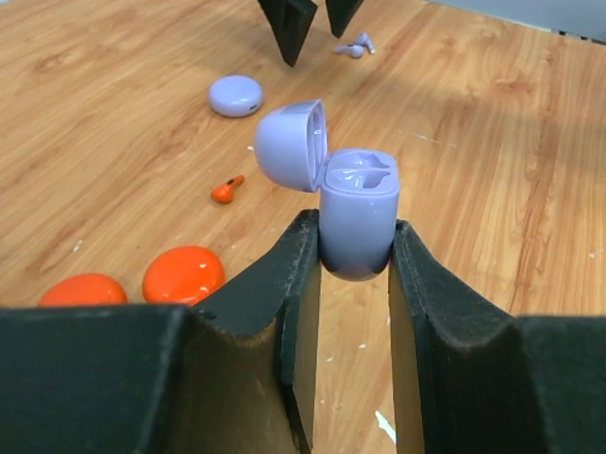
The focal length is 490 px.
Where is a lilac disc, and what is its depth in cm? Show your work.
Location: (234, 95)
Opposite edges: (209, 96), (262, 96)
Size in the image = 262 - 209 = 53 px
Real size: about 4.7 cm
Depth = focal length * real size / size in the image = 490 * 4.7 / 53 = 43.5 cm
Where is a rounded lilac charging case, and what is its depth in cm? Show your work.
Location: (357, 180)
Opposite edges: (289, 105), (389, 258)
Size in the image = sqrt((389 - 289)^2 + (258 - 105)^2) = 183 px
Real size: about 4.8 cm
Depth = focal length * real size / size in the image = 490 * 4.8 / 183 = 12.9 cm
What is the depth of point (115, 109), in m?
0.446
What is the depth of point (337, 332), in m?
0.302
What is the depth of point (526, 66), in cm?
56.4
